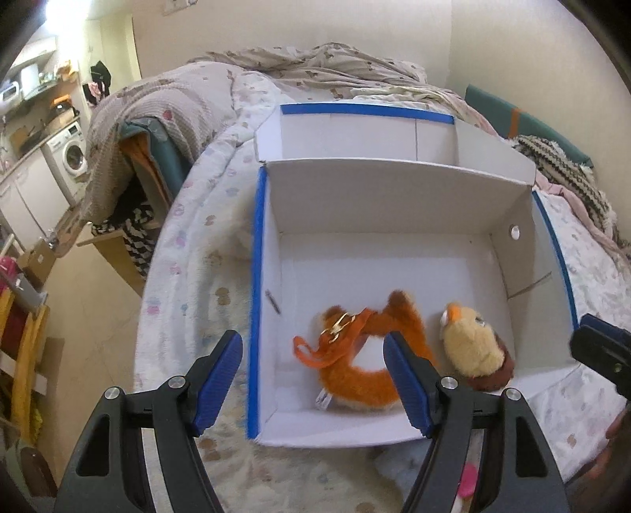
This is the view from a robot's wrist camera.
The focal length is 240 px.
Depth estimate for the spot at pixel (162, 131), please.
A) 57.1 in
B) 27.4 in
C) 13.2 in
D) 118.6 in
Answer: C
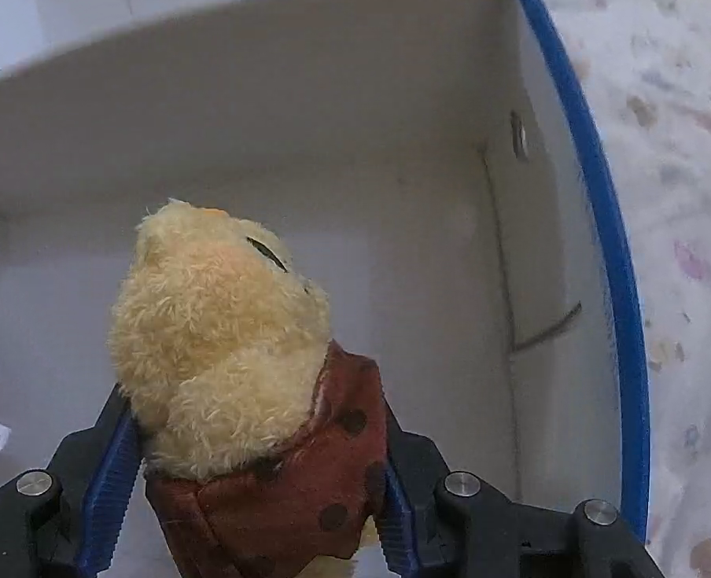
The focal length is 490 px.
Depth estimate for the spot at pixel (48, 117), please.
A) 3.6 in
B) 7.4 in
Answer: B
